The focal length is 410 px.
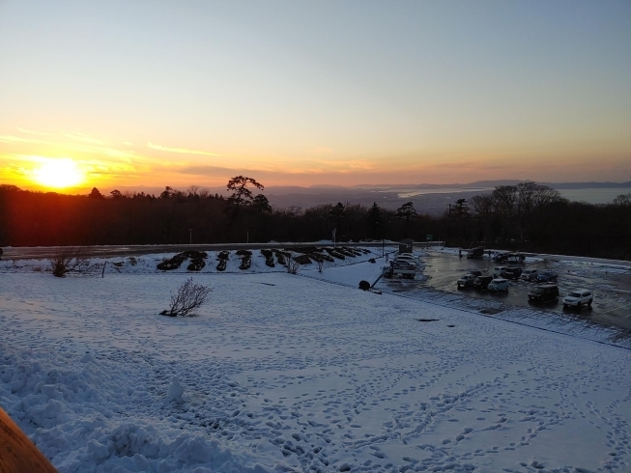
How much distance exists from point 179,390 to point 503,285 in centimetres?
2689

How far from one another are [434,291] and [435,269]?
12006 millimetres

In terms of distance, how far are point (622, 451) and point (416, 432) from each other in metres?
3.82

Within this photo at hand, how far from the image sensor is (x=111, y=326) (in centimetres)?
1305

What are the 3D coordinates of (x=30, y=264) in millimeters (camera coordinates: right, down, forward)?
(-18649, 1865, 26609)

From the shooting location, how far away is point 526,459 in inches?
262

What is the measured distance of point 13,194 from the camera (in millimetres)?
61031

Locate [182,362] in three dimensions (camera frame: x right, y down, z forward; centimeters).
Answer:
(-325, 308, 992)

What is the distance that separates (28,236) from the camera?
49.4 metres

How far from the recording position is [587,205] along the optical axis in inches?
2936

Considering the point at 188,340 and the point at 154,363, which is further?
the point at 188,340

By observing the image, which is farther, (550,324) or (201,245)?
(201,245)

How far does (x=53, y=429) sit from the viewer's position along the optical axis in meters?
5.55

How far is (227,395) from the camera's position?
26.8 feet

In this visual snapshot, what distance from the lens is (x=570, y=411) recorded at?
30.5 ft

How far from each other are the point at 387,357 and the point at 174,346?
20.7ft

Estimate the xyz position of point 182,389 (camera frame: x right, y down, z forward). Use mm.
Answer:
(-2545, 2923, 7762)

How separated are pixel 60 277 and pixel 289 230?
47985 mm

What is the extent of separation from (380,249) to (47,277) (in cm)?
4024

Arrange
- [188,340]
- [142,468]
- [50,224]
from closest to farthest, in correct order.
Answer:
[142,468] < [188,340] < [50,224]

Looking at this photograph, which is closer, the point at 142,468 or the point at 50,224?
the point at 142,468

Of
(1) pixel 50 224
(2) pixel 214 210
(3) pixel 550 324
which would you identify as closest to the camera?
(3) pixel 550 324

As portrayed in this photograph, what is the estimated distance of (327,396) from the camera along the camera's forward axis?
877 centimetres
